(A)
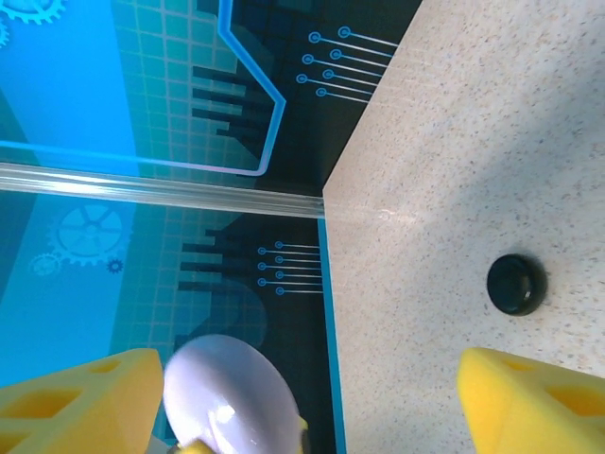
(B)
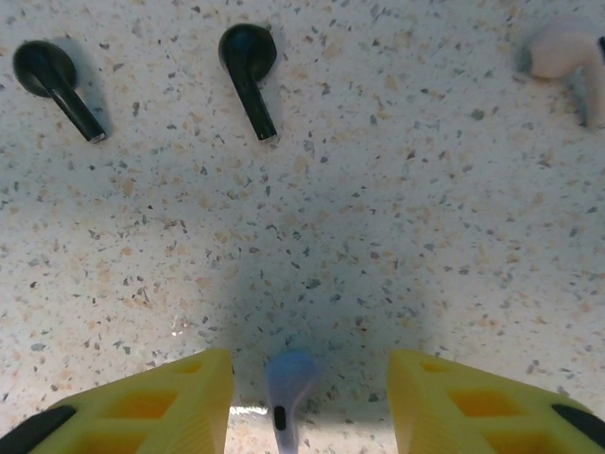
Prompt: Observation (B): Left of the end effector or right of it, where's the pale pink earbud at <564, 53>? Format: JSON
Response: {"value": "right"}

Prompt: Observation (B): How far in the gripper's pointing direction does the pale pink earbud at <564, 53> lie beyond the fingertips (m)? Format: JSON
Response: {"value_m": 0.045}

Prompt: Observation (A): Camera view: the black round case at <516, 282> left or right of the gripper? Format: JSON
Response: {"value": "right"}

